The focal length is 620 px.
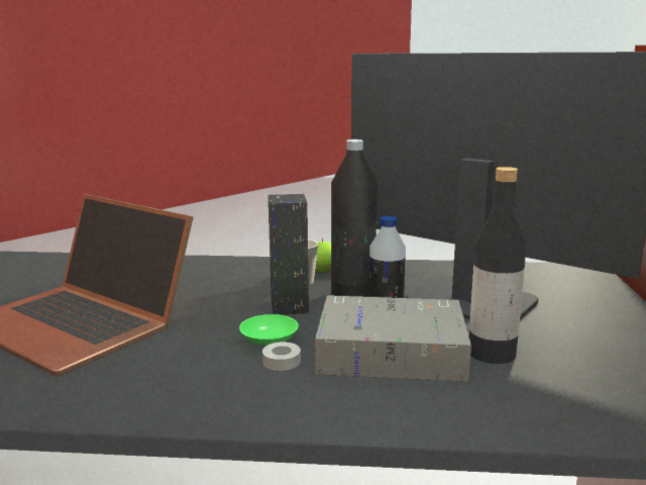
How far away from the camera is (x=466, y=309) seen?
115.0 centimetres

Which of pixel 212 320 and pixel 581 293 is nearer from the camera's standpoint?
pixel 212 320

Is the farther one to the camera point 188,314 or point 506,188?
point 188,314

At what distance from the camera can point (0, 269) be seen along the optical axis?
1.413 meters

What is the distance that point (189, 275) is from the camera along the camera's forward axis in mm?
1367

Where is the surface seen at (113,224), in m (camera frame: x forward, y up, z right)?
(1.210, 0.035, -0.409)

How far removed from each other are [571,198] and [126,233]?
31.91 inches

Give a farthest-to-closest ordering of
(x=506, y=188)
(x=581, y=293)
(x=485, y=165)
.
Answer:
(x=581, y=293) > (x=485, y=165) > (x=506, y=188)

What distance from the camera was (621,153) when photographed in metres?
0.985

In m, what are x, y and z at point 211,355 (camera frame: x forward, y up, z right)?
(1.003, -0.182, -0.181)

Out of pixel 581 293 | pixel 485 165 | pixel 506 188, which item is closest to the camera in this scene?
pixel 506 188

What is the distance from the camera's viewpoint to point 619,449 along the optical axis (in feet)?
2.491

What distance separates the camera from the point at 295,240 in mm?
1118

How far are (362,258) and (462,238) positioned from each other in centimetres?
19.1

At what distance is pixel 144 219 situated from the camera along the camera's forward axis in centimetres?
116.2

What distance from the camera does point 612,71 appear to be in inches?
38.02

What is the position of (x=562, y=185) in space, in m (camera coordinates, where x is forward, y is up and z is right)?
(1.053, 0.097, 0.407)

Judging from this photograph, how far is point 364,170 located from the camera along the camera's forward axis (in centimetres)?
114.3

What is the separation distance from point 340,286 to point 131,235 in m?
0.410

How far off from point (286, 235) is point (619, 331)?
0.606m

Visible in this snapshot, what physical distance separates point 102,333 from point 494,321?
0.646m

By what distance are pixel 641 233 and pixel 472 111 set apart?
350 mm
